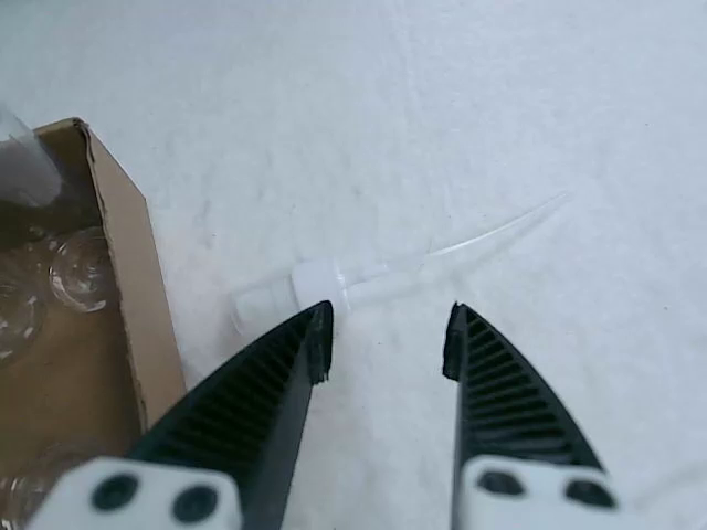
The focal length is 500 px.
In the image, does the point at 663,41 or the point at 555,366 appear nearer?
the point at 555,366

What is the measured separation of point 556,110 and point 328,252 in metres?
0.136

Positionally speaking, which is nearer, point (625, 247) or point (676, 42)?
point (625, 247)

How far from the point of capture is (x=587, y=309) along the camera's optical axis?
0.200 metres

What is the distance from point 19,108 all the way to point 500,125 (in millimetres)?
251

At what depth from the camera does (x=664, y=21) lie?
275 mm

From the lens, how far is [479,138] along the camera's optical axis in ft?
0.798

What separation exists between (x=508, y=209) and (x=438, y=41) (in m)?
0.114

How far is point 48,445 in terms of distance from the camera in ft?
0.610

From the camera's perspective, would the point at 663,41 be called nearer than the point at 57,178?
No

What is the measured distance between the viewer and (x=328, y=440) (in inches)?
7.20

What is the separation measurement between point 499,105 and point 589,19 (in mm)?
85

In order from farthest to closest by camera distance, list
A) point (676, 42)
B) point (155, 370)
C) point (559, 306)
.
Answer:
point (676, 42)
point (559, 306)
point (155, 370)

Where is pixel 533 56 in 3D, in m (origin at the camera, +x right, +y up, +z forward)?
(0.090, 0.112, 0.267)

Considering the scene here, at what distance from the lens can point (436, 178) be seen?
9.20 inches

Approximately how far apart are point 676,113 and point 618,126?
31mm

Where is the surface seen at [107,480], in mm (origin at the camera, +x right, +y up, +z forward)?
(-39, -32, 75)

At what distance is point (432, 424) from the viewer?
183 millimetres

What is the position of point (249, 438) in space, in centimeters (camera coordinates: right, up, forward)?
(-2.1, -3.1, 9.0)

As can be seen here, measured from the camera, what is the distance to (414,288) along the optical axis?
0.683ft

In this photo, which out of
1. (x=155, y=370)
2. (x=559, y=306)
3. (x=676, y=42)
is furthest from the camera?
(x=676, y=42)

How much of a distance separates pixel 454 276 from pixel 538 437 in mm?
123

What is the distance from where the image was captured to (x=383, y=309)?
205mm
